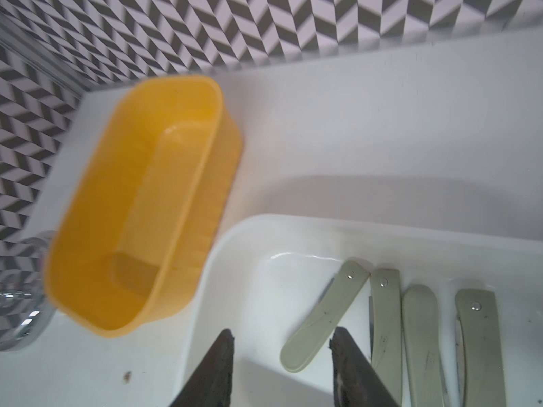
How far from the camera would you say pixel (531, 206) is? Answer in metres. 0.174 m, roughly.
Can you tell me which is farther away, pixel (22, 180) or pixel (426, 376)? The farther one is pixel (22, 180).
Estimate depth: pixel (202, 185). Answer in metres. It's roughly 0.212 m from the lens.
Where along the depth axis is pixel (482, 294), counting from the camera? Answer in metres. Looks like 0.159 m.
Tell me whether pixel (271, 369) is closer to the camera than pixel (13, 389). Yes.
How far is it from pixel (22, 180) over to pixel (531, 206)? Answer in metres. It's about 0.698 m.
